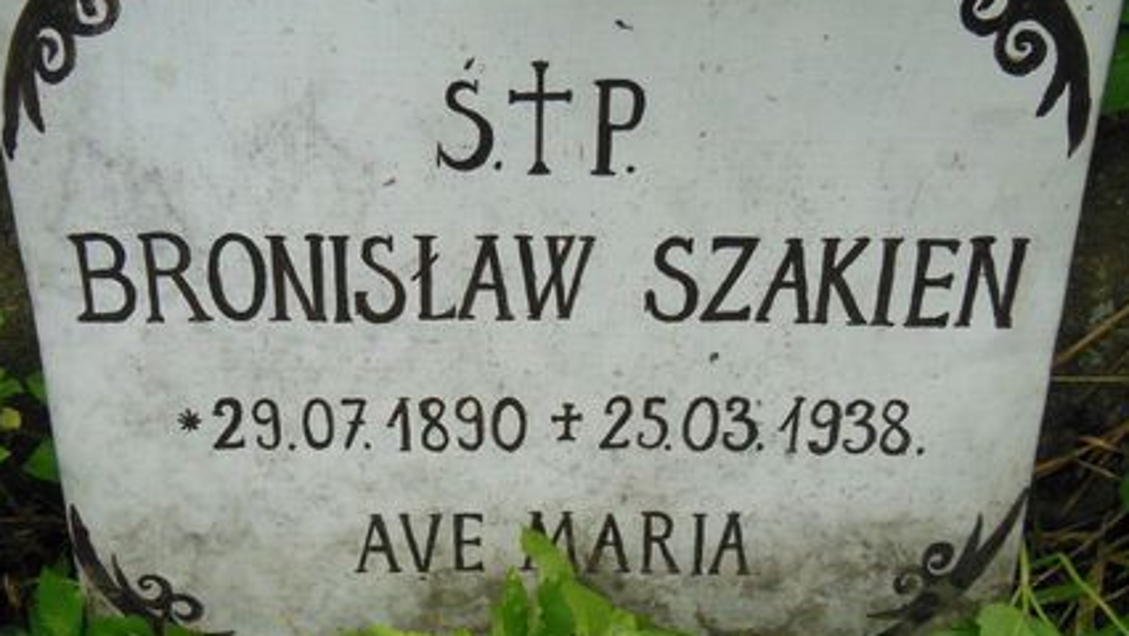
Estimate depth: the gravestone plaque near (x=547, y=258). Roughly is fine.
Its depth is about 68 cm.
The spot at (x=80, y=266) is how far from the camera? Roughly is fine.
About 68 cm.
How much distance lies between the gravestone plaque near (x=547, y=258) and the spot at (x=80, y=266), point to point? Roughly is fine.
That's roughly 17 cm.
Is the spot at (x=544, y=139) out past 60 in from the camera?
no
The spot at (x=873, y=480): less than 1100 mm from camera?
yes
